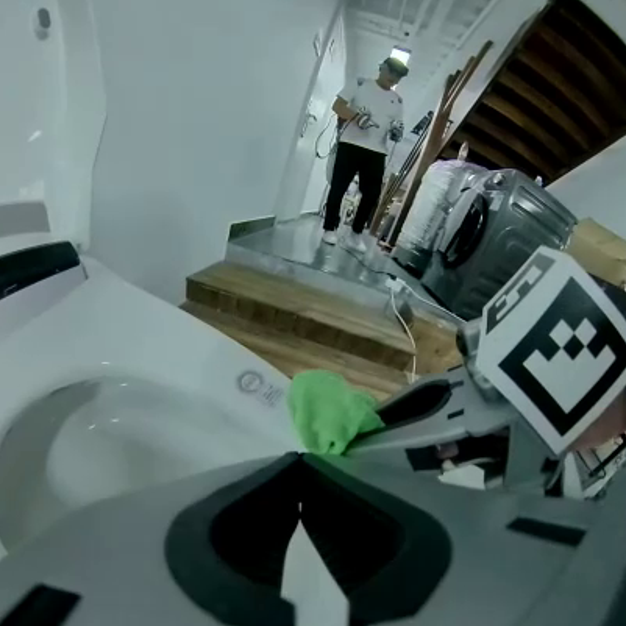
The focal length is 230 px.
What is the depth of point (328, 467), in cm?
9.3
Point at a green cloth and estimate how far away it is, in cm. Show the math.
Location: (330, 411)
Endpoints: (320, 370), (346, 447)
Span in pixels = sqrt((346 - 320)**2 + (447 - 370)**2) = 81 px
Real span ~ 6.1 cm
Distance from the camera = focal length * real span / span in pixels = 230 * 6.1 / 81 = 17.3 cm
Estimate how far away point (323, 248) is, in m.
1.591
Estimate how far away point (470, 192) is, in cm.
107.4
